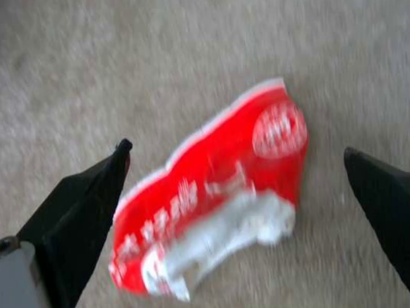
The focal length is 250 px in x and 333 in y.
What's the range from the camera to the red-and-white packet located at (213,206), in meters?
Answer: 0.161 meters.
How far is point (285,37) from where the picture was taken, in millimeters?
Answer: 215 millimeters.
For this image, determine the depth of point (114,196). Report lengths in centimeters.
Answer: 10.7 centimeters.
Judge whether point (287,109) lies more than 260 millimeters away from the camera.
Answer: Nope.
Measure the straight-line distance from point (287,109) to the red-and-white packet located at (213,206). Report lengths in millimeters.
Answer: 68 millimeters.
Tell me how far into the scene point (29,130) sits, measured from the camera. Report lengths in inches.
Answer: 11.1 inches.
